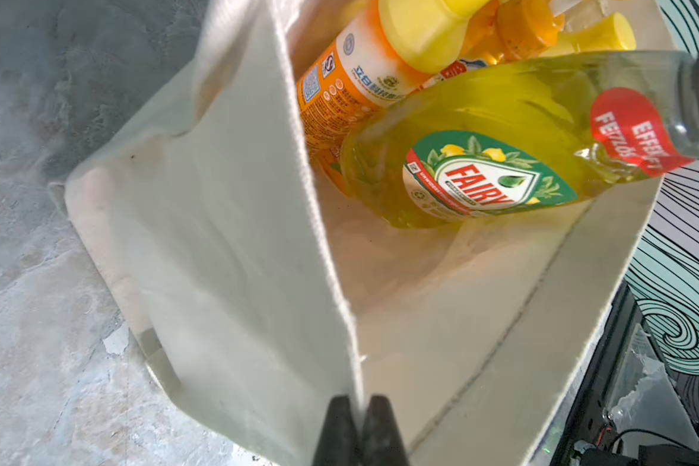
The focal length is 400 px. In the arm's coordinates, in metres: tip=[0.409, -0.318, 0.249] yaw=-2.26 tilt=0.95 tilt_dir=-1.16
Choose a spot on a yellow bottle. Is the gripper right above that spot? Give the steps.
Yellow bottle: at (399, 44)
Where the gripper would land: (318, 400)
Error right in the image ≈ 0.059 m
Error up in the image ≈ 0.153 m
Image right, in the arm's axes = (cos(yaw), sin(yaw)) = (cos(-2.26), sin(-2.26)) = (-0.636, -0.772)
Image up, in the arm's axes = (-sin(yaw), cos(yaw)) = (0.772, -0.636)
Move = error right × image right + error up × image up = 0.059 × (-0.636, -0.772) + 0.153 × (0.772, -0.636) = (0.081, -0.143) m
New position = tip + move = (0.409, -0.318) + (0.081, -0.143) = (0.490, -0.461) m
Length of the move = √(0.081² + (-0.143)²) = 0.164 m
Lined up (within 0.02 m)? 0.164 ≥ 0.02, so no
